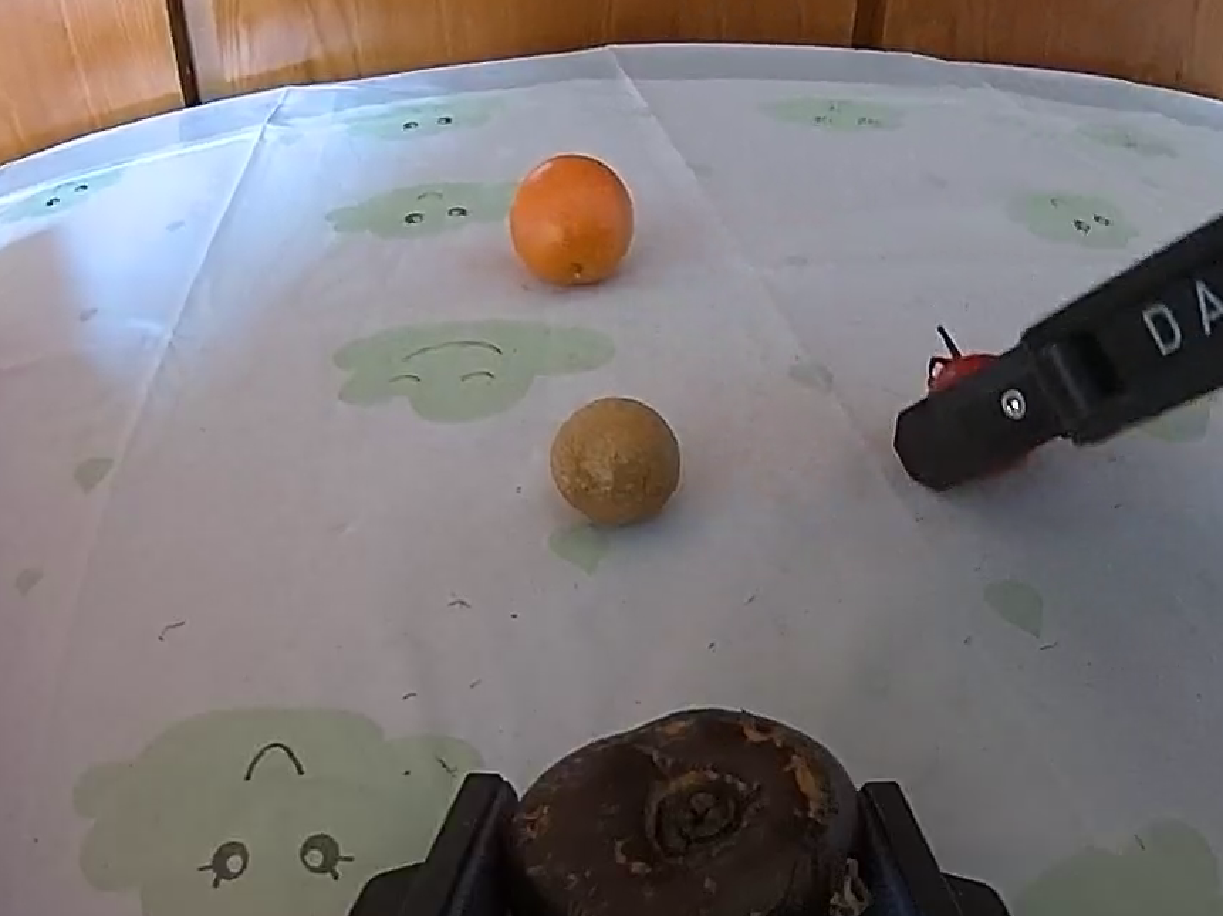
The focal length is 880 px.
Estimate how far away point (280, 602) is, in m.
0.150
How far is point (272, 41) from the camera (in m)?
0.368
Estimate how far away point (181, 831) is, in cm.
11.7
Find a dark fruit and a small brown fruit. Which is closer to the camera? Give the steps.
Dark fruit: at (681, 874), depth ≈ 9.7 cm
Small brown fruit: at (610, 450), depth ≈ 15.6 cm
Depths: 9.7 < 15.6
Closer: dark fruit
